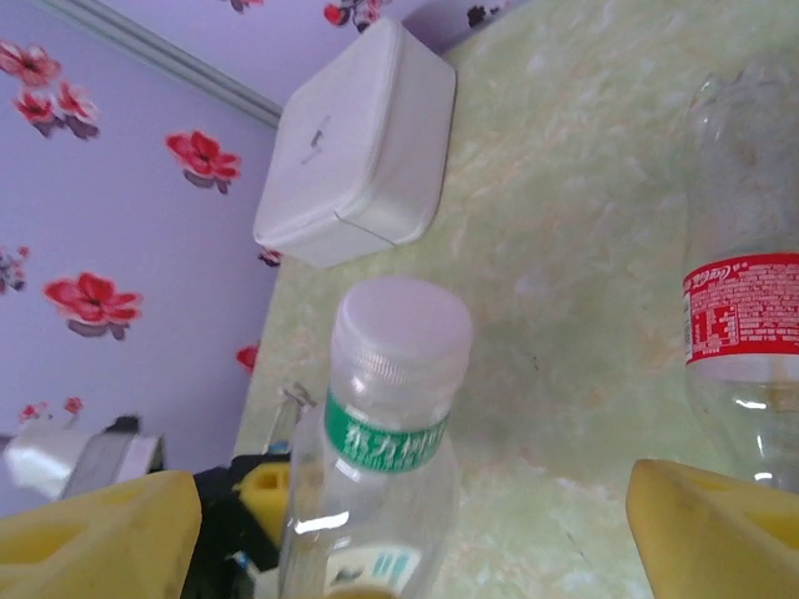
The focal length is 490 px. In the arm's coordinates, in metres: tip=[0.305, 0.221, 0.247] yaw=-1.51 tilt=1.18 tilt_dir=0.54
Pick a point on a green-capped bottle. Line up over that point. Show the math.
Green-capped bottle: at (372, 502)
Spot straight below the gripper: (784, 536)
Offset right in the image: about -0.051 m
Offset up in the image: about 0.006 m
Image right, in the arm's axes = (cos(yaw), sin(yaw)) = (cos(-1.51), sin(-1.51)) = (0.061, -0.998)
Image up, in the arm's axes = (-sin(yaw), cos(yaw)) = (0.998, 0.061)
Move = offset right * image right + offset up * image up = -0.051 * (0.061, -0.998) + 0.006 * (0.998, 0.061) = (0.003, 0.051) m
Target = tip + move = (0.305, 0.221) + (0.003, 0.051) = (0.308, 0.272) m
Length of the move = sqrt(0.003^2 + 0.051^2) = 0.051 m
Already lined up (within 0.02 m)? 0.051 >= 0.02, so no
